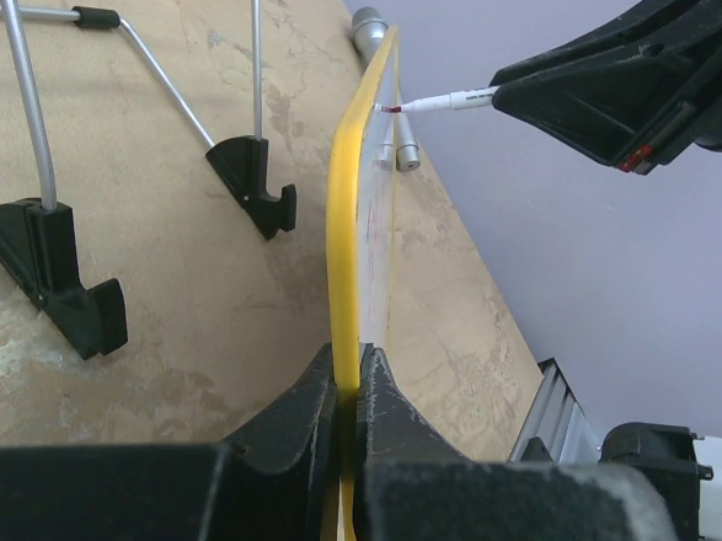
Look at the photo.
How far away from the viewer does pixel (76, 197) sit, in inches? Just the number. 9.6
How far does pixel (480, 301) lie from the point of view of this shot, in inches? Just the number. 22.8
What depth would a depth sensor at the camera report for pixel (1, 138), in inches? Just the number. 9.0
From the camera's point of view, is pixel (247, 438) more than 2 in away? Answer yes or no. Yes
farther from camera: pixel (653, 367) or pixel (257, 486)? pixel (653, 367)
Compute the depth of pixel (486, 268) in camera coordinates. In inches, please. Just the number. 25.1
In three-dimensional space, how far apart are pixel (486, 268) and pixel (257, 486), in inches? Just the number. 24.2
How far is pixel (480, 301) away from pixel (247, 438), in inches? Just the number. 20.6
